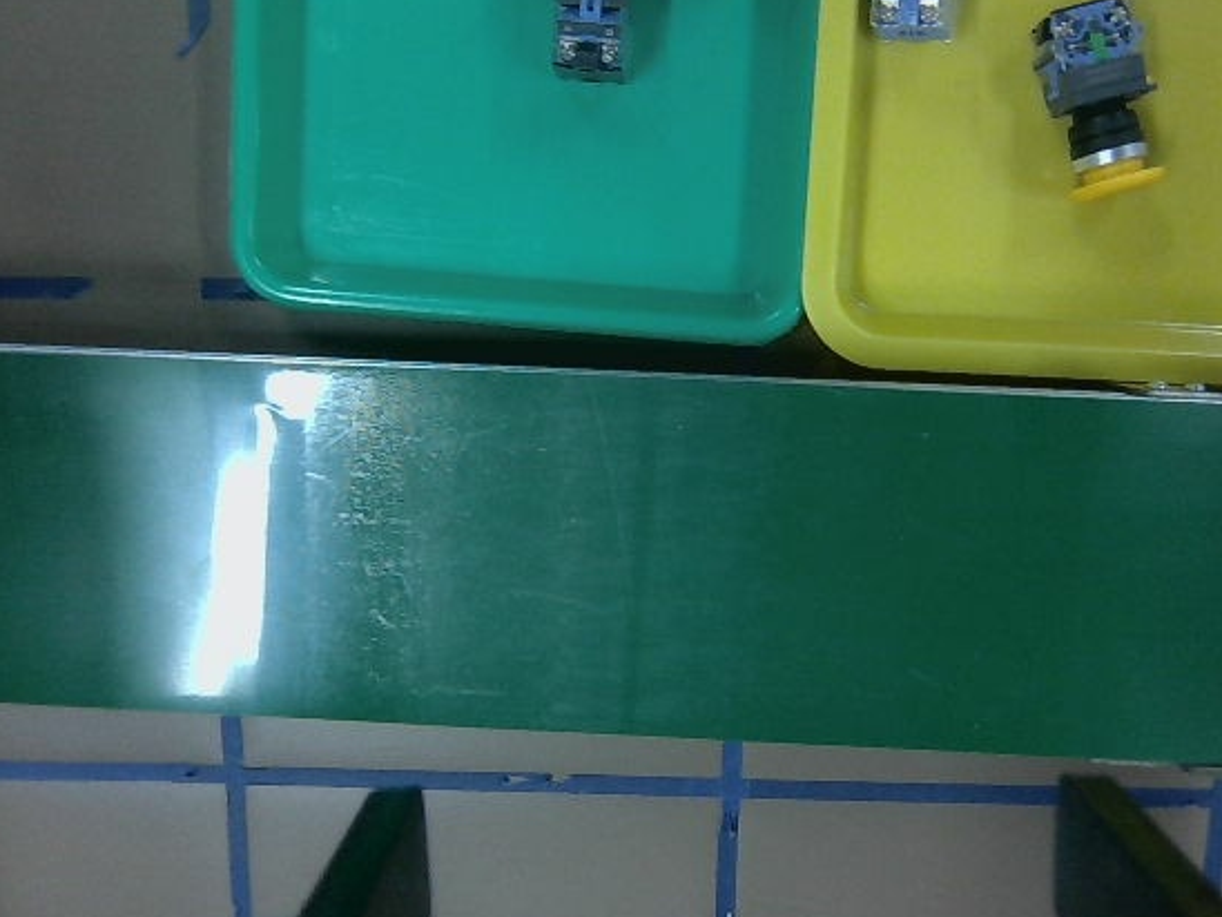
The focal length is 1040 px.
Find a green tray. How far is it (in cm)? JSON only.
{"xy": [422, 175], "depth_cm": 46.3}
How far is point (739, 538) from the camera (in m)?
0.412
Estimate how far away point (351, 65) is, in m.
0.457
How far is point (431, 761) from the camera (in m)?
0.505
